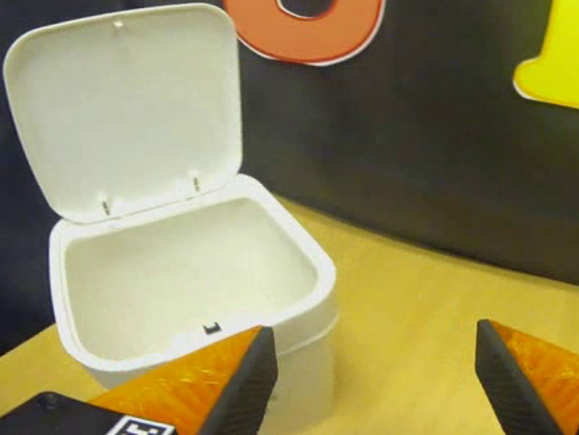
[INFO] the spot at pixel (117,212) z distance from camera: 14.2 inches
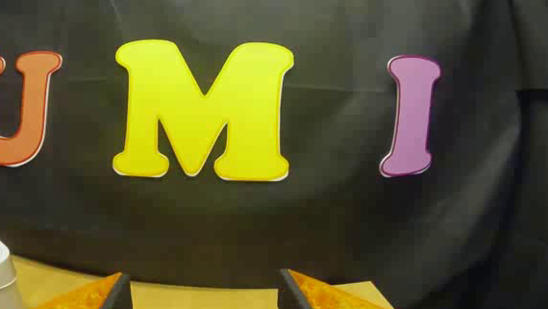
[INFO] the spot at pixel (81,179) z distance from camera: 21.9 inches
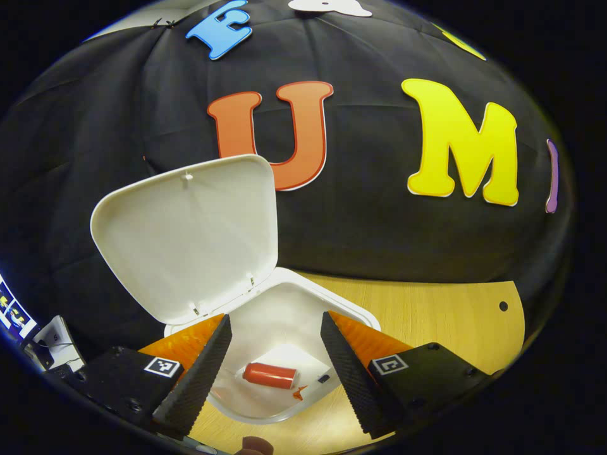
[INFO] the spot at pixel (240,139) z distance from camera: 16.0 inches
